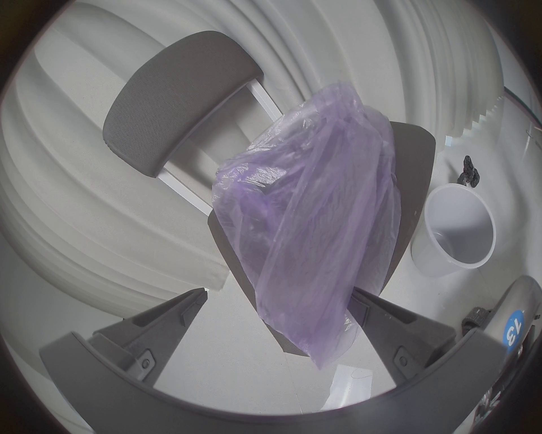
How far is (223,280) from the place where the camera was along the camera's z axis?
778mm

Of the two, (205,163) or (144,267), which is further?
(144,267)

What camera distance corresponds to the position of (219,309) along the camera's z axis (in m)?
0.717

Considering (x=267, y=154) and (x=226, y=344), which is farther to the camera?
(x=226, y=344)

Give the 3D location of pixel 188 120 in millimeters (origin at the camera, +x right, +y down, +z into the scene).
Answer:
(-180, -213, 258)

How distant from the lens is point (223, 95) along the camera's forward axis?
0.891ft

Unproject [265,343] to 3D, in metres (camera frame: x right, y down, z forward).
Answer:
(-0.021, 0.534, 0.506)

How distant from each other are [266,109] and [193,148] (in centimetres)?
24.3

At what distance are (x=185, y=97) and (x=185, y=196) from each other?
23.5 cm

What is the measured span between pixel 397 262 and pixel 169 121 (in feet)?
1.435

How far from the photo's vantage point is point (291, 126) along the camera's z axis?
26.8cm

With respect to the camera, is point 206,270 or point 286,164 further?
point 206,270

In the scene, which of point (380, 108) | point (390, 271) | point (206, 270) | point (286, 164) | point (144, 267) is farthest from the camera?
point (206, 270)

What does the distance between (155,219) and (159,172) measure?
19.3 cm

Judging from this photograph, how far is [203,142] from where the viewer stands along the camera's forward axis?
35.3 cm

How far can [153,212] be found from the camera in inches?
14.96

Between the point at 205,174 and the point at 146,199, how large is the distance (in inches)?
7.63

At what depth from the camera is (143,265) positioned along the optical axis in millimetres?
497

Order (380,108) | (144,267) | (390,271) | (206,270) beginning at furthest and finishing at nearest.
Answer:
(206,270)
(144,267)
(380,108)
(390,271)

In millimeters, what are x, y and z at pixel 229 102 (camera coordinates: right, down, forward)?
(-115, -328, 344)

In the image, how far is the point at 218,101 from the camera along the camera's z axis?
0.896ft

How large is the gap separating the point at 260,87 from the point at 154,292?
115.7 cm

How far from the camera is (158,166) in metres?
0.268
